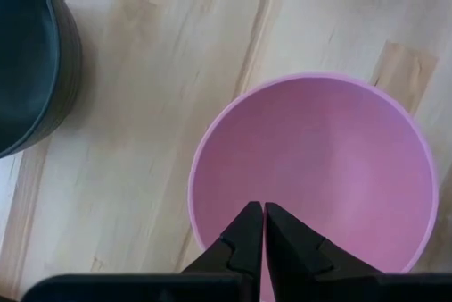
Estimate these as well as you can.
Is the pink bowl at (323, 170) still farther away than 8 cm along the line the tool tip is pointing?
Yes.
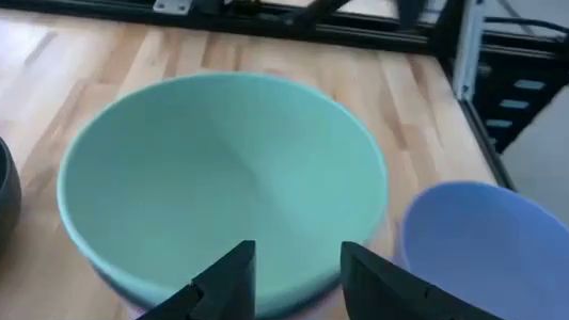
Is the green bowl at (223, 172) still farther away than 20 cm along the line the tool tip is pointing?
No.
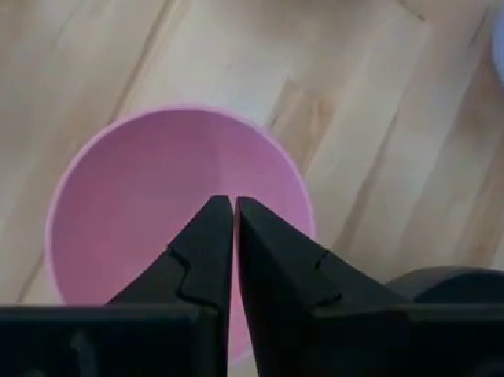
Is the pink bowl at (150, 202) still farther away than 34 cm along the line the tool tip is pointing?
No.
